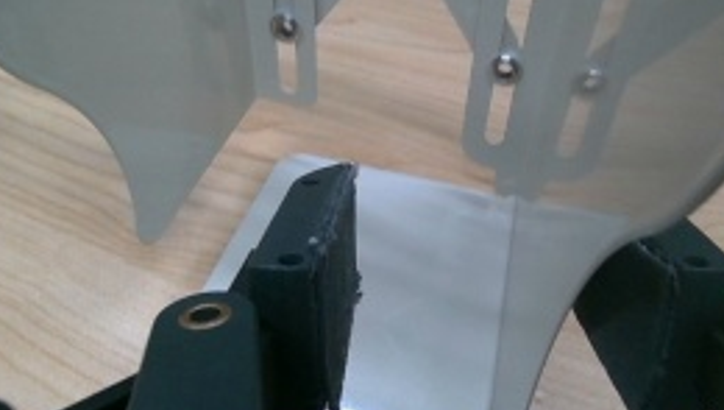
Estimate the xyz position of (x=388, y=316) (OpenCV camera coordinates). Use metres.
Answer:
(0.008, 0.032, 0.175)

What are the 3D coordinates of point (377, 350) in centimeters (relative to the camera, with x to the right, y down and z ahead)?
(0.5, 3.9, 16.6)

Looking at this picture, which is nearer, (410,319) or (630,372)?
(630,372)

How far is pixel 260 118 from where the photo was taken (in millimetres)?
245

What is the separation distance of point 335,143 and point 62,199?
0.10 meters

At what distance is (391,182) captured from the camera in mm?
219

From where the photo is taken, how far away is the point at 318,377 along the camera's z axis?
78 mm

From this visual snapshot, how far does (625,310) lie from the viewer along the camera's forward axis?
8.4 cm

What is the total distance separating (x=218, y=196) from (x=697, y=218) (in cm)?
17.0

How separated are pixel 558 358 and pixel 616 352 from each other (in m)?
0.08

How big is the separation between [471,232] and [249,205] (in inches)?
2.98

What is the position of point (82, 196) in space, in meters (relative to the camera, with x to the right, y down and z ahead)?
(-0.092, -0.003, 0.210)

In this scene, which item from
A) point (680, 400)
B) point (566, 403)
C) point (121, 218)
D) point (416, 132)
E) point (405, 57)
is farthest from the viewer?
point (405, 57)

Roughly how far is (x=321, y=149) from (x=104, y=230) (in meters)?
0.08

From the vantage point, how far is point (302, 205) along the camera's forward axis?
9.4cm

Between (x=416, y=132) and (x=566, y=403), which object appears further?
(x=416, y=132)

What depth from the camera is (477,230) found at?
0.663 feet

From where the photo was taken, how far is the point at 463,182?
220 mm

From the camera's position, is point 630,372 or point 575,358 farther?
point 575,358

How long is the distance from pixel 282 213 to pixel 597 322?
2.04 inches

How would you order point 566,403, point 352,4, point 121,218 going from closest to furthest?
point 566,403 < point 121,218 < point 352,4

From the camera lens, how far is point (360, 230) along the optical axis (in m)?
0.20

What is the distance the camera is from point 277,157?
228 mm
